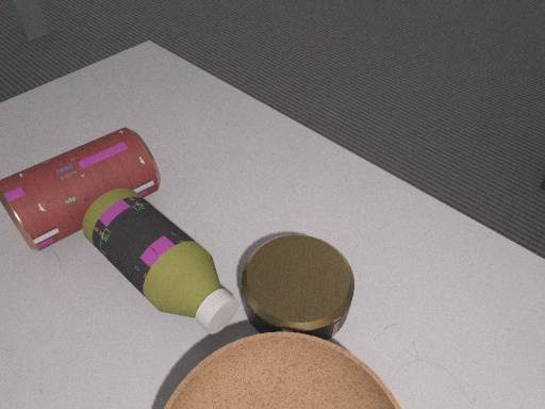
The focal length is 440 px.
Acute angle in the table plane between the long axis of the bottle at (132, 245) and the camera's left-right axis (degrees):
43 deg
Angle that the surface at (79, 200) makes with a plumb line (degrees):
25 deg
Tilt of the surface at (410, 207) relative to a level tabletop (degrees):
0 deg
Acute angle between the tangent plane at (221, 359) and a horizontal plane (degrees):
80 deg
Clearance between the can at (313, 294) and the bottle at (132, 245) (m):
0.005 metres
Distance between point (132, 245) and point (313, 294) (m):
0.138 metres
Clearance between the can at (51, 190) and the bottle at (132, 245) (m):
0.008 metres
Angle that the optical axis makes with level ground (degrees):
47 deg
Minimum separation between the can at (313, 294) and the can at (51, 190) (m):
0.120 metres
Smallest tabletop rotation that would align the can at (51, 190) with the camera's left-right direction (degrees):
40 deg
